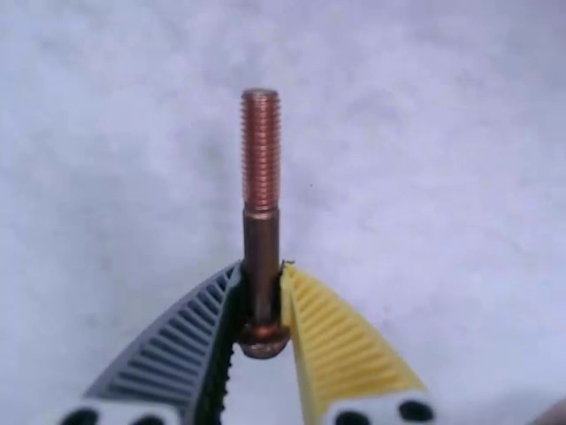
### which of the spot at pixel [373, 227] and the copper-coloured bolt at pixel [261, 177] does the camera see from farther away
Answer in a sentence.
The spot at pixel [373, 227] is more distant.

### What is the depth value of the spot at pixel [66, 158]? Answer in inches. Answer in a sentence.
It's about 5.8 in away.

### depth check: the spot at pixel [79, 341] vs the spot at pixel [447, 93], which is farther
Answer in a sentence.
The spot at pixel [79, 341], it's more distant.

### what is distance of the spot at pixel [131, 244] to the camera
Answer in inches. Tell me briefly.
6.2 in from the camera.

